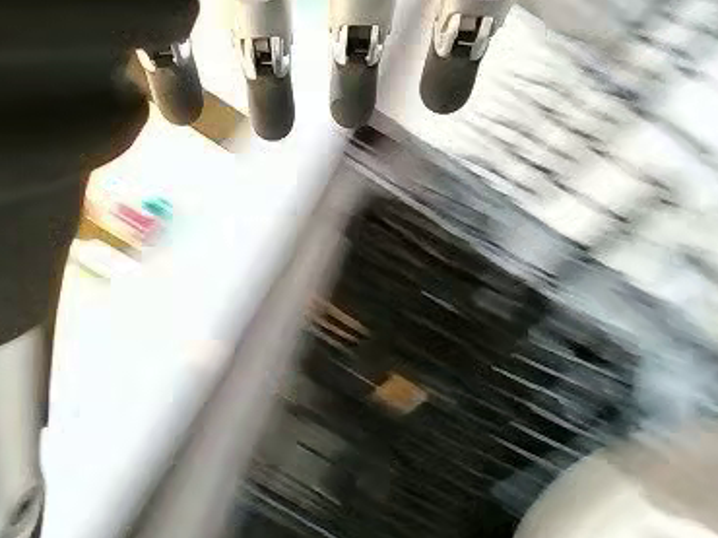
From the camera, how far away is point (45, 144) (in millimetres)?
56

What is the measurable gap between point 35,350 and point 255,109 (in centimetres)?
11.2

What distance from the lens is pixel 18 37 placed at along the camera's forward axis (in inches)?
1.98

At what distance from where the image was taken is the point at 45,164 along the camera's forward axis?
0.188 ft

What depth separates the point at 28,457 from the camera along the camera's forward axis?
0.086 metres

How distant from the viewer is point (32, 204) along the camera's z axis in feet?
0.193

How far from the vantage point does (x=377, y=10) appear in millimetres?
153

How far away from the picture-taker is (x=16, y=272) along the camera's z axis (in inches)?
2.43

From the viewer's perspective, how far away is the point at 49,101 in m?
0.055

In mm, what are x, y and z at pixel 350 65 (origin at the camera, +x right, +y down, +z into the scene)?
(-3, -57, 174)

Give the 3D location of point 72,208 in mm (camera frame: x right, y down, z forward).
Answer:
(-32, -7, 64)

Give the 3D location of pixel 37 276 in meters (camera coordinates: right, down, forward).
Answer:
(-0.037, 0.001, 0.066)

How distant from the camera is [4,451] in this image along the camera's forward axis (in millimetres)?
81
